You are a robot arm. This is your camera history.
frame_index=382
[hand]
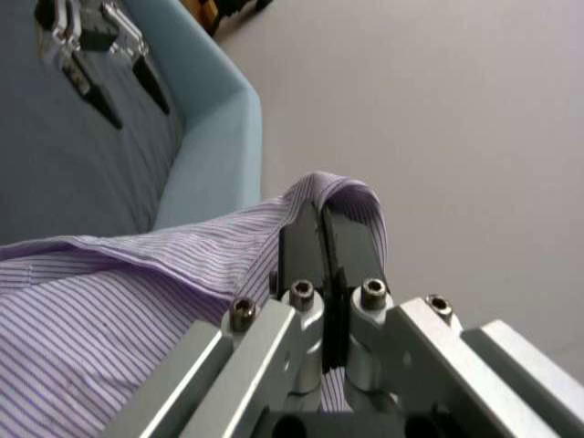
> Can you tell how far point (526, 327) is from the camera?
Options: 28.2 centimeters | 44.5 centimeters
44.5 centimeters
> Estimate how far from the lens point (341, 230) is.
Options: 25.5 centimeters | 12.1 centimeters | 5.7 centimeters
12.1 centimeters
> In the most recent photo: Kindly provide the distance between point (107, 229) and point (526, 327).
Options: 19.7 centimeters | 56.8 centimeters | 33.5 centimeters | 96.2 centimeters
96.2 centimeters
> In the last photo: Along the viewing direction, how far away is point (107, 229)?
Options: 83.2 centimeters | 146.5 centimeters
83.2 centimeters
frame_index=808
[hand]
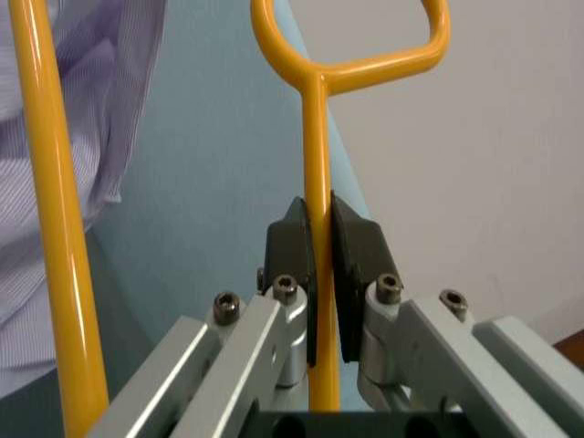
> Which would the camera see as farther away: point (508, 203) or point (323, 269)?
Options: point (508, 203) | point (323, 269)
point (508, 203)
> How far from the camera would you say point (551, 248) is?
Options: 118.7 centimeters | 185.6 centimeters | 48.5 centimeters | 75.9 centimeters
48.5 centimeters
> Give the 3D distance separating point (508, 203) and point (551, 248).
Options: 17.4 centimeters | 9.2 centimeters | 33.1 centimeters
9.2 centimeters
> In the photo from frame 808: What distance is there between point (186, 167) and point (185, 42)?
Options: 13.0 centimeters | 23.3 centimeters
13.0 centimeters
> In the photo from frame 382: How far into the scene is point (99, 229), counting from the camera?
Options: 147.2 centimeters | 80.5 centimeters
80.5 centimeters
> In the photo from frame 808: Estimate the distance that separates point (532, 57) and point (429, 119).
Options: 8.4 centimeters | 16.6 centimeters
16.6 centimeters
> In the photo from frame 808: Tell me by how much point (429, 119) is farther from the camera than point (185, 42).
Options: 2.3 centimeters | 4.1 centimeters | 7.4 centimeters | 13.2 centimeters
7.4 centimeters
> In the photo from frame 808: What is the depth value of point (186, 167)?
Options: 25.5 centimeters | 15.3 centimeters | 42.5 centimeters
42.5 centimeters
